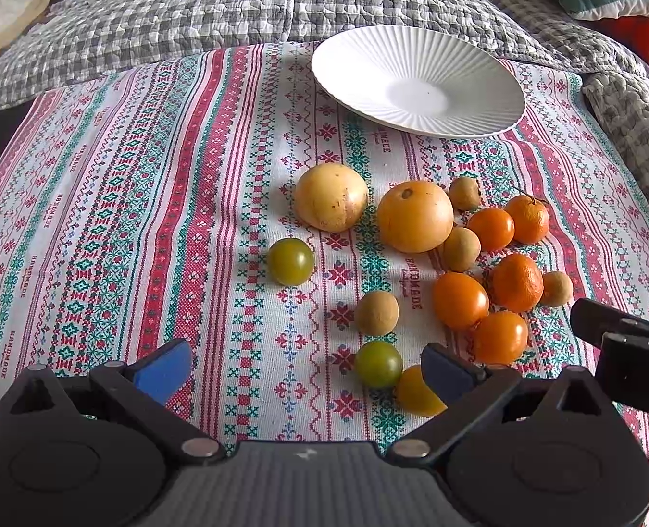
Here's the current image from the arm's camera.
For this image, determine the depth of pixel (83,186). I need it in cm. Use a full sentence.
Pixel (83,186) is at a depth of 27.4 centimeters.
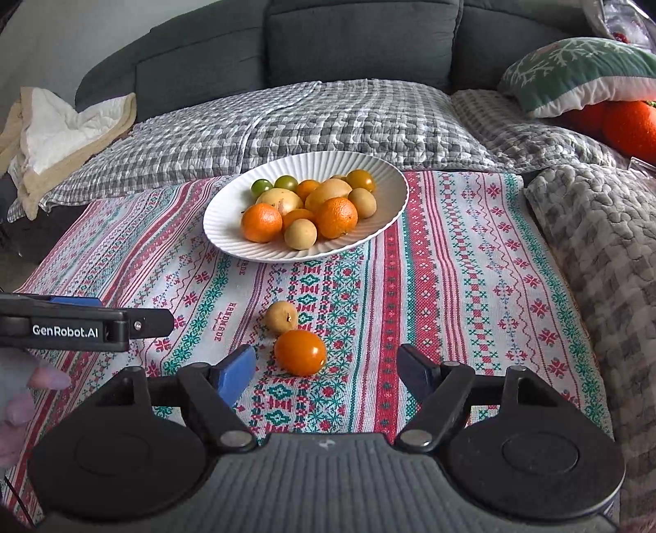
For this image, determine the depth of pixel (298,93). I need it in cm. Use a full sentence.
Pixel (298,93) is at a depth of 65.2 centimeters.
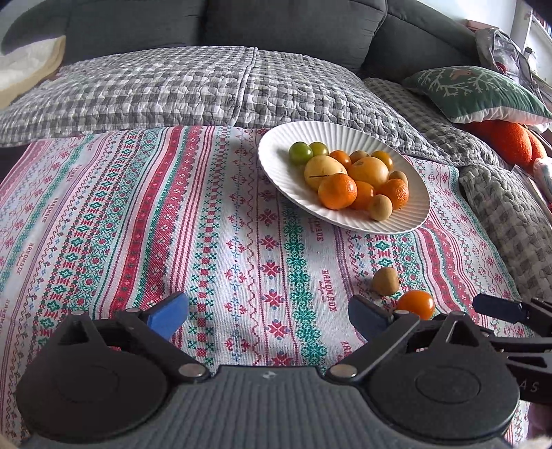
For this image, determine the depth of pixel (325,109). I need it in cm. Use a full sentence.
Pixel (325,109) is at a depth of 37.0 centimeters.
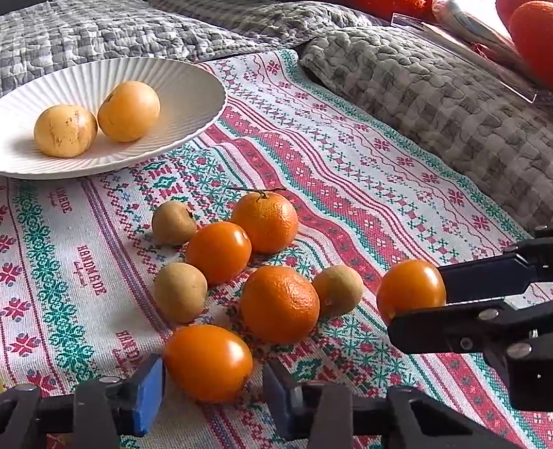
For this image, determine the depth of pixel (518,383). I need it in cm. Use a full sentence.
Pixel (518,383) is at a depth of 8.4 centimeters.
